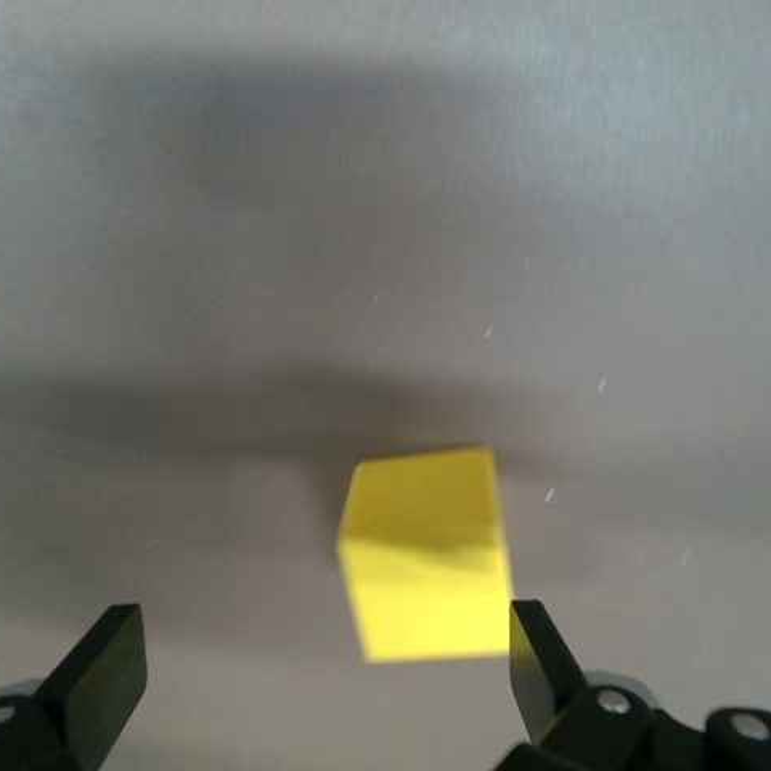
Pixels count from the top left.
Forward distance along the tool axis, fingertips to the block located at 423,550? Roughly 2.8 centimeters.
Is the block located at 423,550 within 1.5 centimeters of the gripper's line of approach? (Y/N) N
